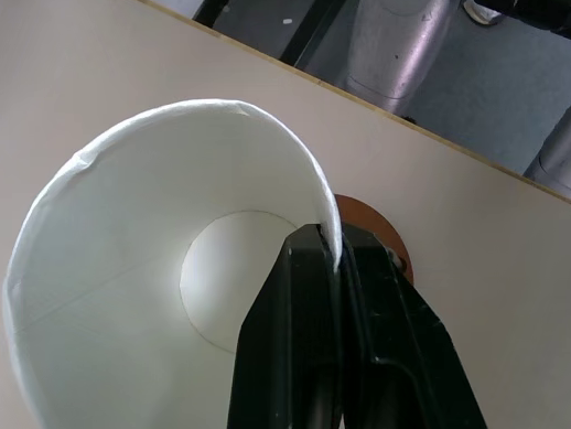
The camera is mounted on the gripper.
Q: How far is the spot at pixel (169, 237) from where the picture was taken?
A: 13.5cm
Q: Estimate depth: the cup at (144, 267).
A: 12.8cm
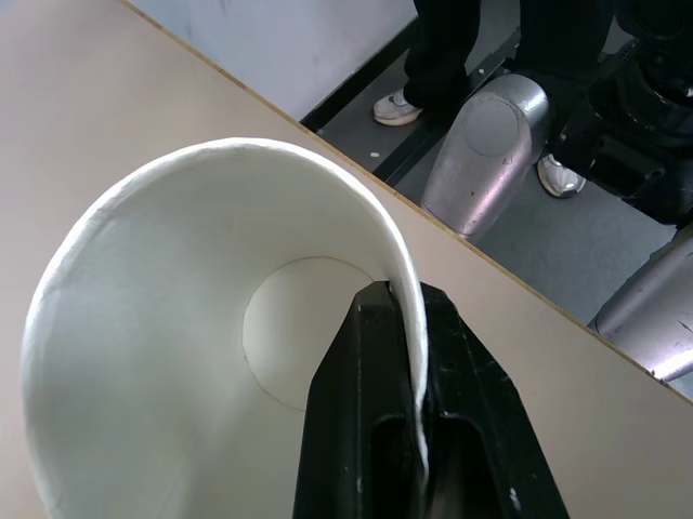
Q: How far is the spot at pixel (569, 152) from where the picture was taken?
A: 33.9cm
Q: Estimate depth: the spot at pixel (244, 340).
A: 13.4cm
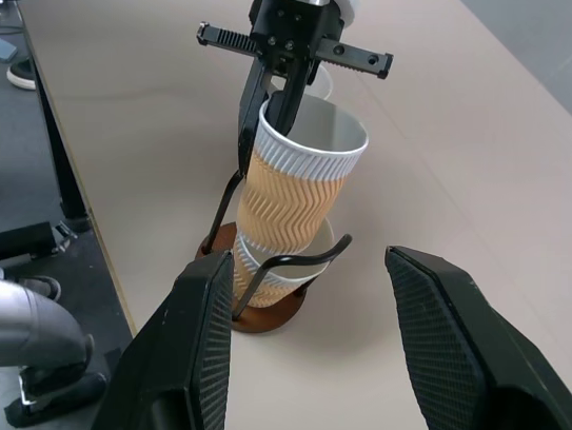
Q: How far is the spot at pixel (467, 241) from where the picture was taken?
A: 47.7cm
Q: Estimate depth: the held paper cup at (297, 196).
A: 24.4cm
